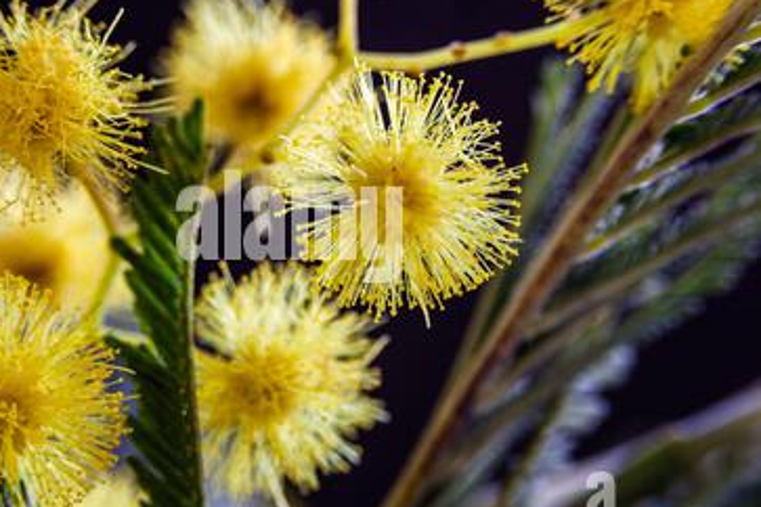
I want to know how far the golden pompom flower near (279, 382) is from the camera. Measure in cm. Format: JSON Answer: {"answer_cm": 10.5}
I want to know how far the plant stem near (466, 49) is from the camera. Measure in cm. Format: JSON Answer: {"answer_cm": 9.9}
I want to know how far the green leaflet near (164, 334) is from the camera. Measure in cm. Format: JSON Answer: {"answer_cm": 9.5}
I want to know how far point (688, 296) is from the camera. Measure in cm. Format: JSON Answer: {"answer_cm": 12.0}
